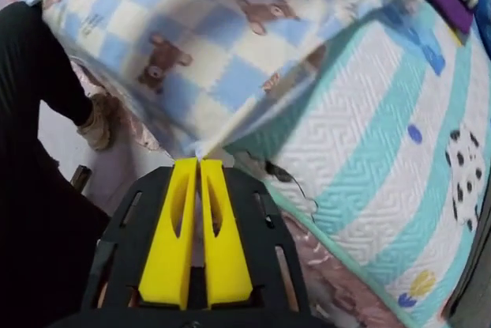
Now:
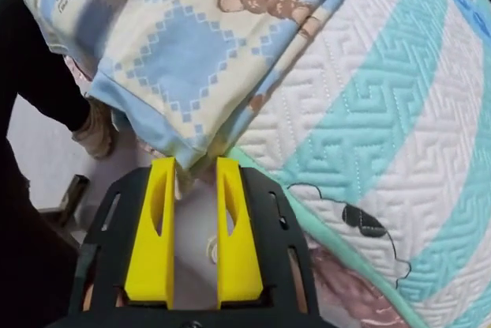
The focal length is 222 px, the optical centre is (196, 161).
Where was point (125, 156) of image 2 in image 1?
[123, 150]
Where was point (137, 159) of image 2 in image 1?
[133, 153]
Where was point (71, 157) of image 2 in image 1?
[74, 150]
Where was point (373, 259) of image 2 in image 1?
[293, 199]
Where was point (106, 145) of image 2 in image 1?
[106, 139]
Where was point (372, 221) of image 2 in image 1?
[285, 172]
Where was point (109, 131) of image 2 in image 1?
[108, 127]
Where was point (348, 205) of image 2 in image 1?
[269, 162]
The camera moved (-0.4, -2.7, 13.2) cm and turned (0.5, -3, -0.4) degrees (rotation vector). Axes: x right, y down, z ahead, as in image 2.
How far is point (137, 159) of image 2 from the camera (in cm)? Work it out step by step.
Same point in image 1: (133, 153)
Lens distortion: small
With the camera's turn undone = (133, 153) rotated by (-0.5, 3, 0.4) degrees = (145, 155)
Parallax in x = 145 − 137 = 8 px, too small to triangulate
Estimated depth ≈ 72.5 cm
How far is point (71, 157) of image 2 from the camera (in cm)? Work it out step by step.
Same point in image 1: (74, 150)
Lens distortion: too large to triangulate
Estimated depth ≈ 77.8 cm
